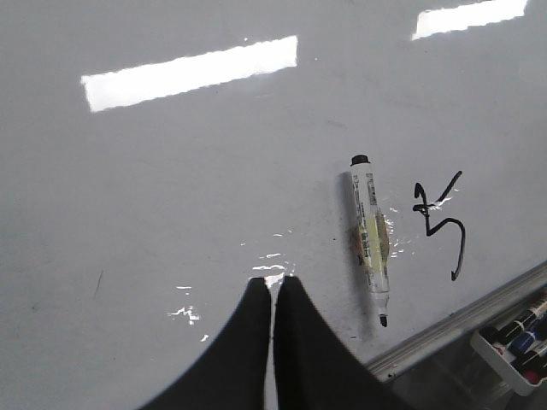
1. In the real world, how long is the marker near 371,224 (metres)? Answer in JSON.
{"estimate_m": 0.127}
